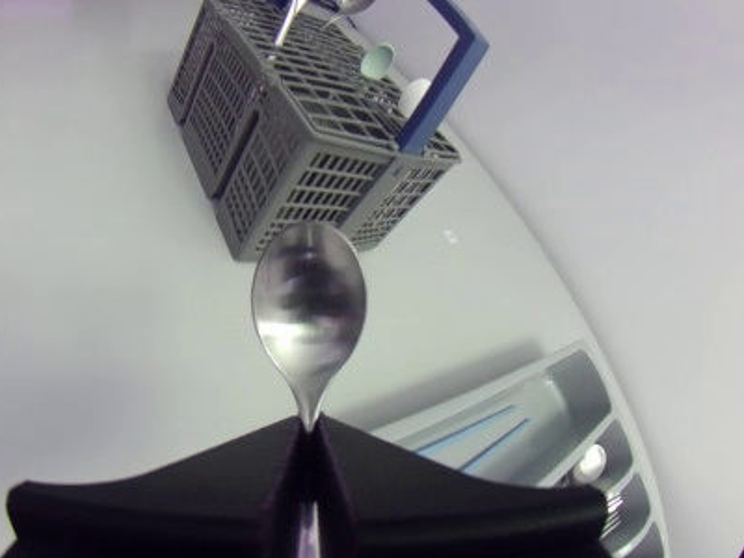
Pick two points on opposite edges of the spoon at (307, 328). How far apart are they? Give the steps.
True size ≈ 2.4 cm
Opposite edges: (257, 328), (361, 328)
Size in pixels = 361 − 257 = 104 px
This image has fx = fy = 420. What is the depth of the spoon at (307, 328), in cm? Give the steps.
Distance = focal length × true size / size in pixels = 420 × 2.4 / 104 = 9.7 cm
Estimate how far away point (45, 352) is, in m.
0.196
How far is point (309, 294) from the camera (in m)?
0.095
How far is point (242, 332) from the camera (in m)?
0.267
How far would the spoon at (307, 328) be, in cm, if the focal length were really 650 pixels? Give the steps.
Distance = focal length × true size / size in pixels = 650 × 2.4 / 104 = 15.0 cm
